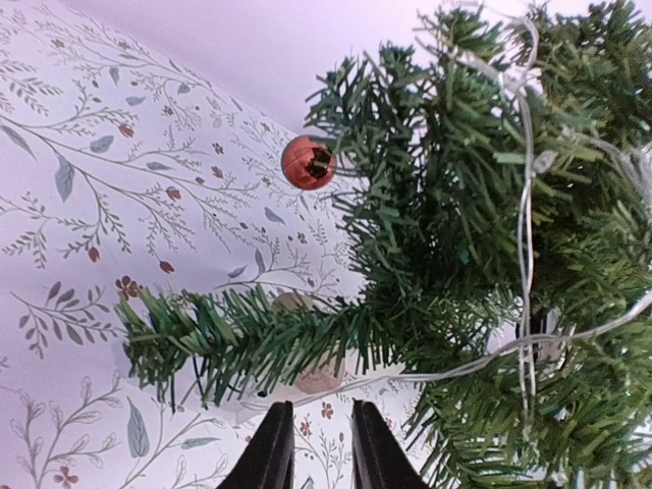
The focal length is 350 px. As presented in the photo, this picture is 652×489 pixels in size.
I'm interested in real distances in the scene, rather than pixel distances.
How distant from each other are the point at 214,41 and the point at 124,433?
45.8 cm

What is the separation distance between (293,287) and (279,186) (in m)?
0.14

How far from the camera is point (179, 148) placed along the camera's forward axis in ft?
1.03

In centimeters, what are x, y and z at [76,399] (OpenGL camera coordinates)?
(-13.0, -8.4, -13.8)

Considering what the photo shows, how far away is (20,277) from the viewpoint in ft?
0.47

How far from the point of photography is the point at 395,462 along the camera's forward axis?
0.06m

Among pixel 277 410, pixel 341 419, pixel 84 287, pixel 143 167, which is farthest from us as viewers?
pixel 341 419

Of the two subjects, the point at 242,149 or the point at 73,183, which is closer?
the point at 73,183

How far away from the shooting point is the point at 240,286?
0.947 feet

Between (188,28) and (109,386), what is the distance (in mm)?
423

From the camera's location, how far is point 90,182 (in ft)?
0.69

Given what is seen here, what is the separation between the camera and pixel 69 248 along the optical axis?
0.18 m

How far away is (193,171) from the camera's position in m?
0.31

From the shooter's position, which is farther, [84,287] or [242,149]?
[242,149]

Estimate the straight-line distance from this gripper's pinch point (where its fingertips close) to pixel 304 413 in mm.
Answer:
195

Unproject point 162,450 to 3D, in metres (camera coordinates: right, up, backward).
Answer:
(-0.092, -0.121, -0.160)

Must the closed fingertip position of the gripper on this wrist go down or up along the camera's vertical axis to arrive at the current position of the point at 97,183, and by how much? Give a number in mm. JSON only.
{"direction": "up", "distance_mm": 93}

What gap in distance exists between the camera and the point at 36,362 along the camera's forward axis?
0.13 metres

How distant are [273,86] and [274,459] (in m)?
0.53

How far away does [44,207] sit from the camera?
0.567 ft

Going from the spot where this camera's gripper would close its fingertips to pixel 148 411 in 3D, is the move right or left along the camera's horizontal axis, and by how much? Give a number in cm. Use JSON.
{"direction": "left", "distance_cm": 10.2}

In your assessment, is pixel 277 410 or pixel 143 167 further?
pixel 143 167

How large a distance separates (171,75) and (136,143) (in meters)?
0.15

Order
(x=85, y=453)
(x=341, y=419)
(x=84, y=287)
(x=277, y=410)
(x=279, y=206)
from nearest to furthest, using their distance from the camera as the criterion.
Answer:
1. (x=277, y=410)
2. (x=85, y=453)
3. (x=84, y=287)
4. (x=341, y=419)
5. (x=279, y=206)

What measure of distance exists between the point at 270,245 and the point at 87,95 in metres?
0.23

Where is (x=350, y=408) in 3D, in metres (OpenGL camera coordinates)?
(0.027, -0.165, -0.313)

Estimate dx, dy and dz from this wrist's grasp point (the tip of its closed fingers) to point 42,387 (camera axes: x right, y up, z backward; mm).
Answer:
(-143, -23, -32)
